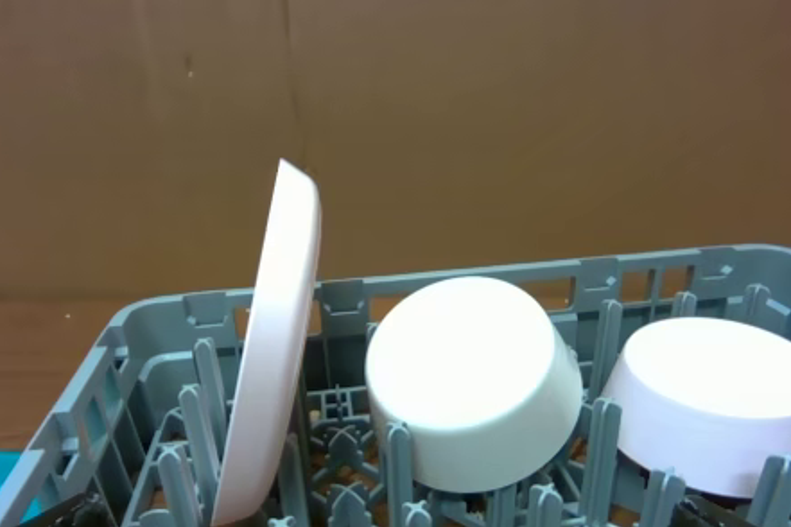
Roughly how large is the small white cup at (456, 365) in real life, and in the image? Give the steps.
True span ~ 10.9 cm
Opposite edges: (409, 298), (530, 472)
Span in the image = sqrt((530 - 409)**2 + (472 - 298)**2) = 212 px
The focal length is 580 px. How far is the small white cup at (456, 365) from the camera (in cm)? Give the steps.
Depth = focal length * true span / span in the image = 580 * 10.9 / 212 = 29.8 cm
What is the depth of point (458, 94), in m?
0.549
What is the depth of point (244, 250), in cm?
63.2
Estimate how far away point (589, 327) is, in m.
0.435
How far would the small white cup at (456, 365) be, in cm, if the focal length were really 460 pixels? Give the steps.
Depth = focal length * true span / span in the image = 460 * 10.9 / 212 = 23.7 cm
